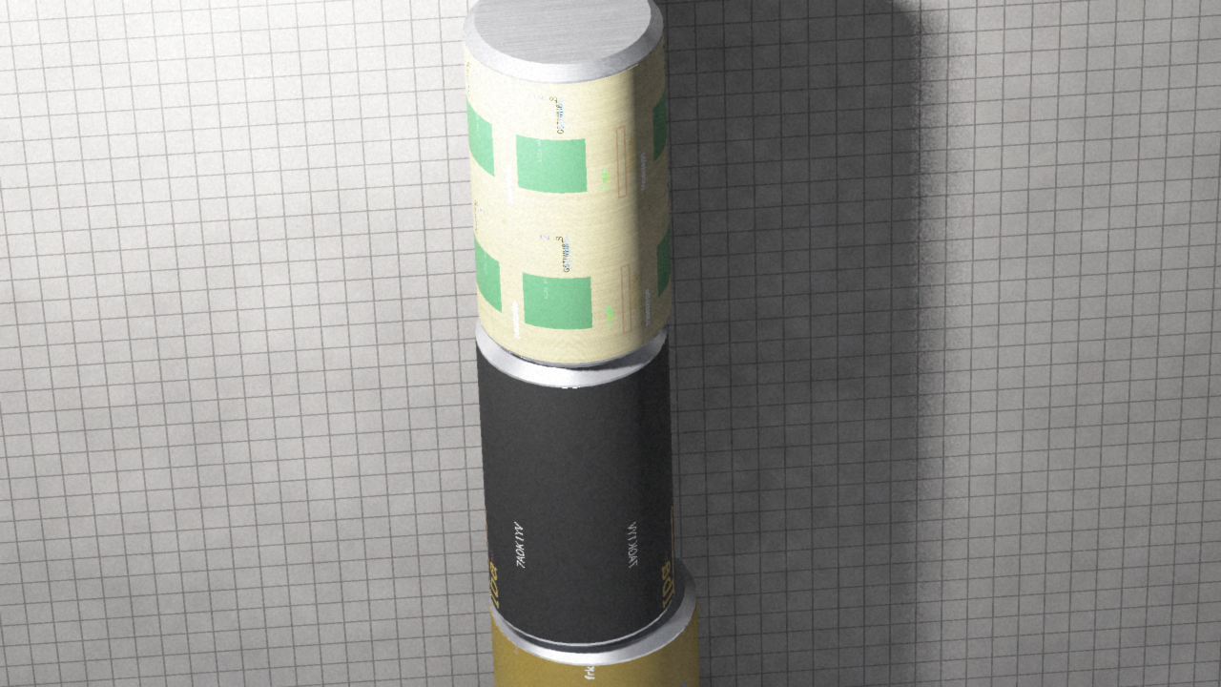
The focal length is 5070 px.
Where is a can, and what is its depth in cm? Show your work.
Position in the image: (569, 176)
Edge pixels: (471, 185), (667, 180)
Apparent size = sqrt((667 - 471)^2 + (185 - 180)^2) = 196 px
True size: about 6.5 cm
Depth = focal length * true size / apparent size = 5070 * 6.5 / 196 = 168.1 cm
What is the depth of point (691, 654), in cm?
180.8
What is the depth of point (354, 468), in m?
1.85
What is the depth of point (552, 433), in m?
1.72
